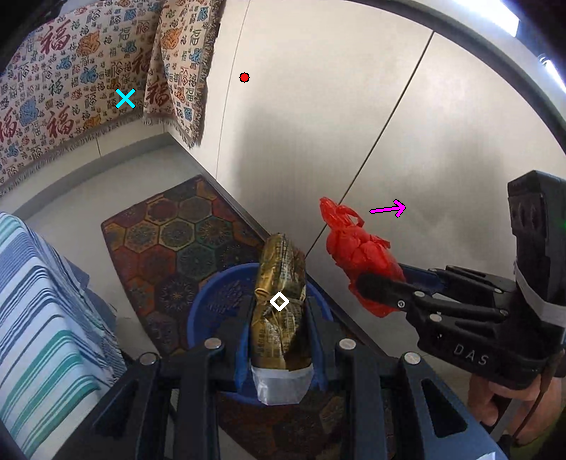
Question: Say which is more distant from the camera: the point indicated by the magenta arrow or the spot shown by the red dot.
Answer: the spot shown by the red dot

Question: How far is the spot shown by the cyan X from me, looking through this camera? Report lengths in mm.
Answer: 528 mm

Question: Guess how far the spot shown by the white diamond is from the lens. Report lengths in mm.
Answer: 96 mm

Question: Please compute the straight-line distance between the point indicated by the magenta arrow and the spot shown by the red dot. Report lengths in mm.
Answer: 457 mm

